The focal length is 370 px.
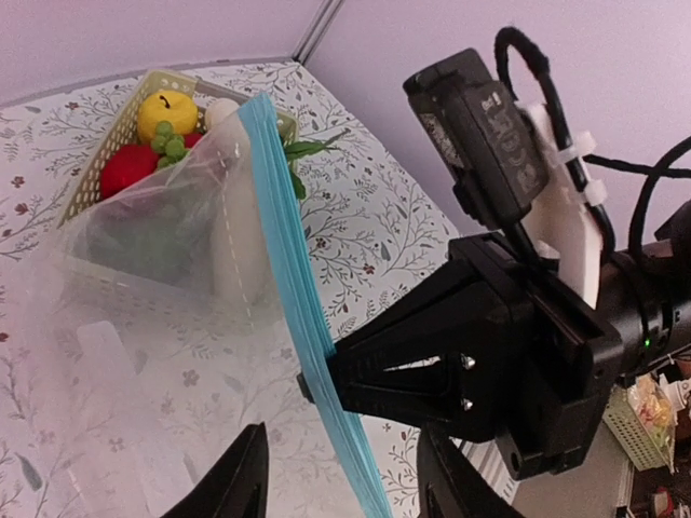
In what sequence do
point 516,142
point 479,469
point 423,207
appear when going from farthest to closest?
point 423,207 > point 479,469 > point 516,142

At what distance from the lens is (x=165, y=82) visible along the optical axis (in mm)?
390

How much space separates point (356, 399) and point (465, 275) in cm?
6.4

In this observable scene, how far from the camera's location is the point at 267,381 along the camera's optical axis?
345mm

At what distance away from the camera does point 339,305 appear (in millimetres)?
442

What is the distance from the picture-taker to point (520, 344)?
0.113 metres

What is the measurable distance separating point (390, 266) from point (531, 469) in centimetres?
42.4

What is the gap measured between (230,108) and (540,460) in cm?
42.0

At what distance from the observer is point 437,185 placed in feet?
2.400

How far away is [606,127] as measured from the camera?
1.610ft

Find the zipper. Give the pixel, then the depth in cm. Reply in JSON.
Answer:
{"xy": [290, 254], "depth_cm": 12.9}

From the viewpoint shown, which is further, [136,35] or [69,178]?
[136,35]

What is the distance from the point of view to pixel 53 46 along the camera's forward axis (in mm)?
333

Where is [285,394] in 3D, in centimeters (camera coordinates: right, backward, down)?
(-5.6, -34.7, 14.0)

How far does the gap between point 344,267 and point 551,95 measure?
40.0 cm

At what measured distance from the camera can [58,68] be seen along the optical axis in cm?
36.7

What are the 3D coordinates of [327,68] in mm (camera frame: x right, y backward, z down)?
(-33, -770, -425)
